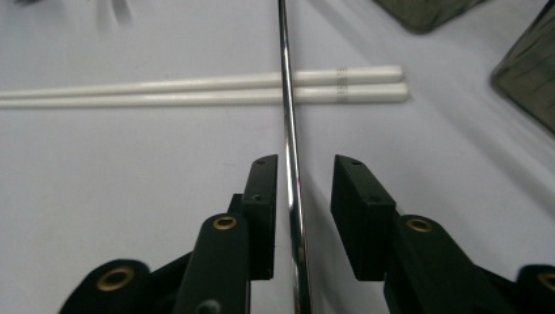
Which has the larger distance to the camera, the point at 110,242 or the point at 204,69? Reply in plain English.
the point at 204,69
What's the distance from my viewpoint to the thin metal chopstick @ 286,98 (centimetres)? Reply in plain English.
14.8cm or so.
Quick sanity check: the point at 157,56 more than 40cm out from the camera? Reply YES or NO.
NO
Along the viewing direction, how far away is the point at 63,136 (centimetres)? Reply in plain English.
About 15.8cm.
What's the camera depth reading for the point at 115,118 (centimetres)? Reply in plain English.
Around 15.9cm.
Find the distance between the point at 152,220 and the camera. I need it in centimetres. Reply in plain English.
Its depth is about 13.1cm.
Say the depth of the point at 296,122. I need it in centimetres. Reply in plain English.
I'd say 14.4cm.
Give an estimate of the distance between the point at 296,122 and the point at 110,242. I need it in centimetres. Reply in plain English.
It's about 10.4cm.
